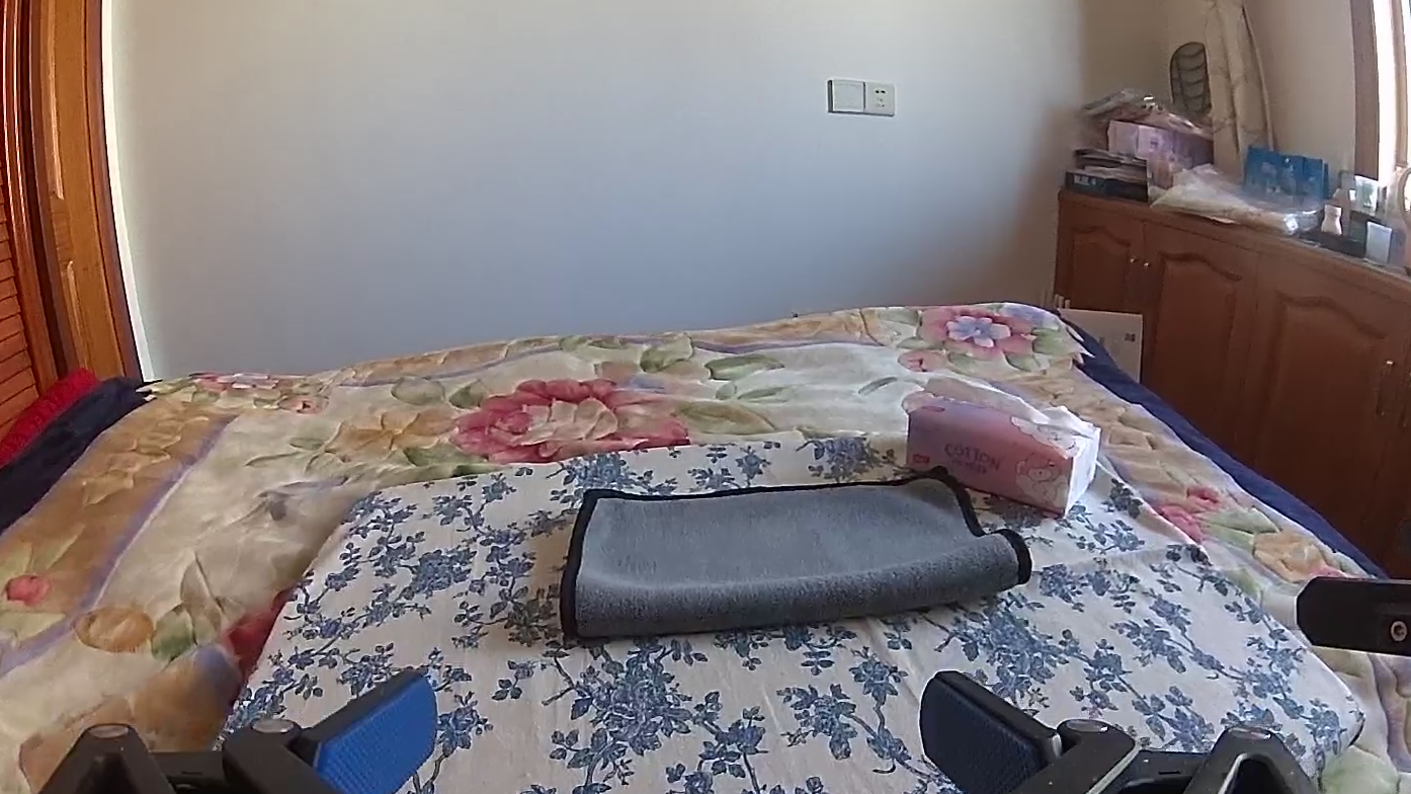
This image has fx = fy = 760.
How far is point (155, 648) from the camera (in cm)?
44.9
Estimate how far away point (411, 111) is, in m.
1.49
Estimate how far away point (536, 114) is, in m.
1.54
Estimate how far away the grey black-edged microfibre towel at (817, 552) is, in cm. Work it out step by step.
Actual span ≈ 29.3 cm
Edge pixels: (566, 566), (1023, 542)
Span in pixels = √((1023 − 566)² + (566 − 542)²) = 458 px
Distance = focal length × actual span ÷ span in pixels = 760 × 29.3 ÷ 458 = 48.6 cm
